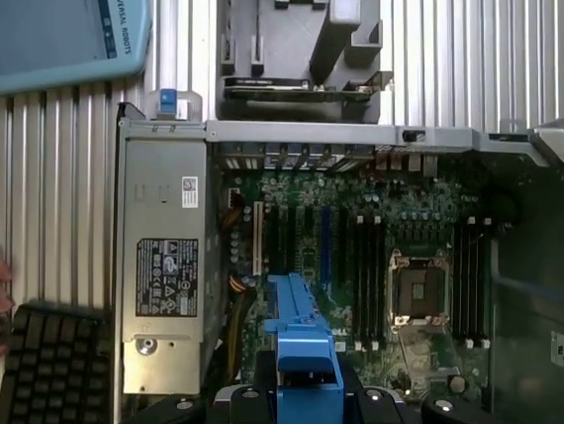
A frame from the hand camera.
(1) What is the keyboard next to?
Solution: The black keyboard is next to the open computer case, on its left.
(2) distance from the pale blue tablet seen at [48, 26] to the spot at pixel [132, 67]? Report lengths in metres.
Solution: 0.111 m.
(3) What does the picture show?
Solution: An overhead view of an open desktop computer case with its motherboard and power supply exposed, with a blue gripper reaching in over it.
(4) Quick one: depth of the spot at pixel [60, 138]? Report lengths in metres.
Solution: 0.474 m.
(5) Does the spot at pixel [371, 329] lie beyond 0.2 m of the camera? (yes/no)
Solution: Yes.
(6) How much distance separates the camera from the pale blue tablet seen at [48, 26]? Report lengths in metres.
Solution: 0.446 m.
